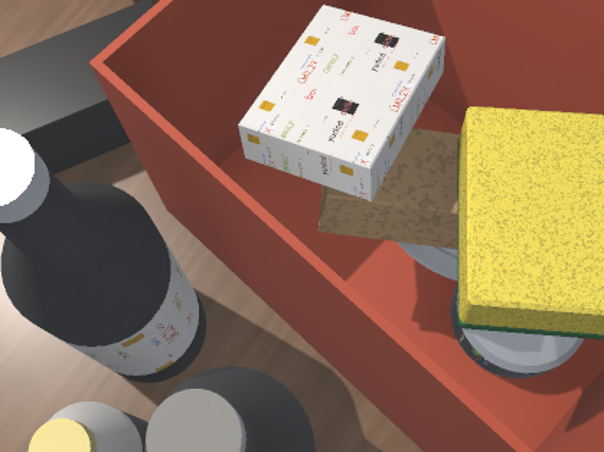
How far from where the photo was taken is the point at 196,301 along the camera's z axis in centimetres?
53.3

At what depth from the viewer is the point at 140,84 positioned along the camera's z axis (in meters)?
0.435

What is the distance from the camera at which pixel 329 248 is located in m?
0.589

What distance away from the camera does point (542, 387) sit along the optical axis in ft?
1.830

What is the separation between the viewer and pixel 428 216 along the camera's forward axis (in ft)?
1.457

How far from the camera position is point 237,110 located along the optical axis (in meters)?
0.561

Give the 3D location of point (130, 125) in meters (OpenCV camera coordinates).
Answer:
(-0.091, -0.053, 0.441)

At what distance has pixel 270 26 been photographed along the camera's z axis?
0.509 m

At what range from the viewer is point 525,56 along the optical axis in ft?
1.604

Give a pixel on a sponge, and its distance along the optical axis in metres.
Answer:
(538, 225), 0.398 metres

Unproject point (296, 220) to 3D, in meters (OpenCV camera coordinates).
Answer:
(-0.004, -0.004, 0.595)
